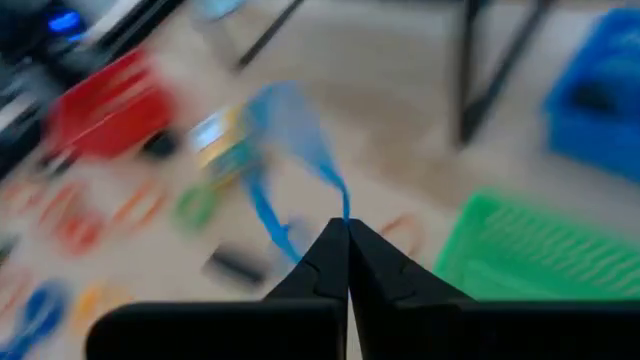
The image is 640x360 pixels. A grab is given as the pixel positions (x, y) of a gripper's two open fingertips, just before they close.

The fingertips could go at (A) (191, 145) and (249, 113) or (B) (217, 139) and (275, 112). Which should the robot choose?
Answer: A

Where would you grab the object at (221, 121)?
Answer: [[194, 150], [248, 114]]

